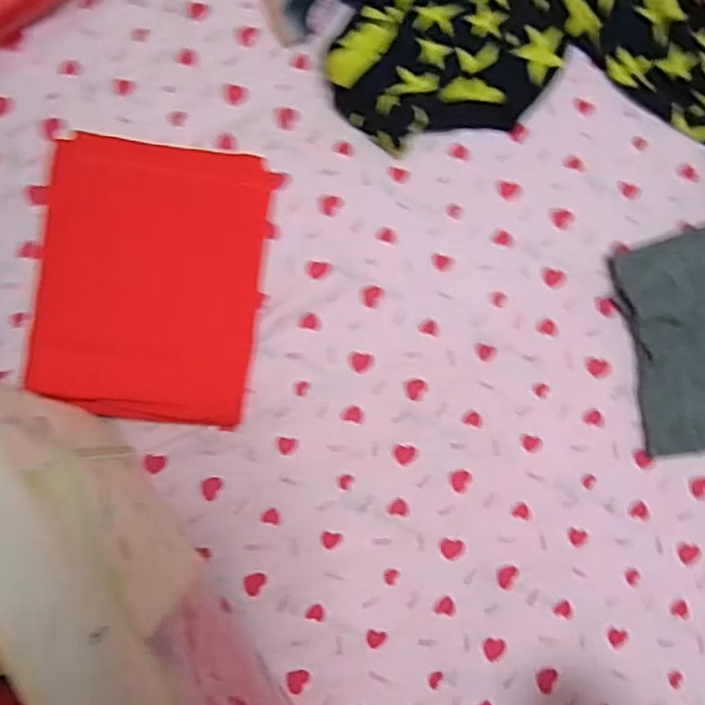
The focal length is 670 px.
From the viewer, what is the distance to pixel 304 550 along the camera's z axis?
618mm

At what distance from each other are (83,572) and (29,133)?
1.545 feet

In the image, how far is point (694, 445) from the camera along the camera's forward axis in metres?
0.67

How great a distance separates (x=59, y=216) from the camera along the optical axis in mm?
607

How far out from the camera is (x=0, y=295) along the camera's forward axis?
0.60 m

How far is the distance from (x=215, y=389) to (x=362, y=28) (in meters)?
0.38

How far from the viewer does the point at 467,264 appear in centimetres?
67.2

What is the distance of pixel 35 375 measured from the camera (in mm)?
579

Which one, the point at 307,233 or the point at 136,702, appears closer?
the point at 136,702

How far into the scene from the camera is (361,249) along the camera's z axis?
655 mm

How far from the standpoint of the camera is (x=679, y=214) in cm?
71.5

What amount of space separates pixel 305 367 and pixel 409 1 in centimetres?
38.2

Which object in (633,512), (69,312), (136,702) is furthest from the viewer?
(633,512)

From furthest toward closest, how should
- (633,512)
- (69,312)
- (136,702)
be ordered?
(633,512), (69,312), (136,702)

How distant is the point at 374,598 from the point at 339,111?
1.551 ft

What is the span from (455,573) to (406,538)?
0.183 feet

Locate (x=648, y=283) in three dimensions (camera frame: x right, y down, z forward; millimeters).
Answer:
(285, -66, 662)

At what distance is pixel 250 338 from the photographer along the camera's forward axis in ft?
2.06

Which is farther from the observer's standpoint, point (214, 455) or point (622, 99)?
point (622, 99)

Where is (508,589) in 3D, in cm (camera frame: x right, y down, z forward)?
(14.5, 22.3, 63.2)

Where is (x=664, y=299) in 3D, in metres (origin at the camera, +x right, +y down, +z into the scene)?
(0.300, -0.050, 0.660)

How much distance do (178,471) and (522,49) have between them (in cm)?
54.0

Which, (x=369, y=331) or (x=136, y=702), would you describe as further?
(x=369, y=331)
